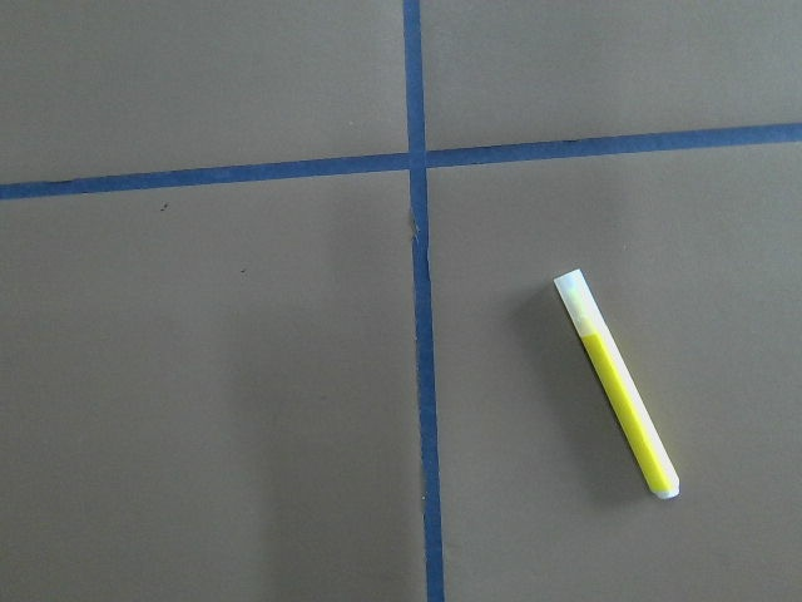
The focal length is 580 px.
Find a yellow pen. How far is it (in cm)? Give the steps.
Location: (617, 385)
Opposite edges: (565, 274), (670, 497)
Apparent span = sqrt((670 - 565)^2 + (497 - 274)^2) = 246 px
Actual span ≈ 13.3 cm
Distance from the camera = focal length * actual span / apparent span = 580 * 13.3 / 246 = 31.4 cm
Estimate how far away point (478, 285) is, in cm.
33.7
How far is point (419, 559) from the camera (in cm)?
33.6
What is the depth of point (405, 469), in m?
0.339
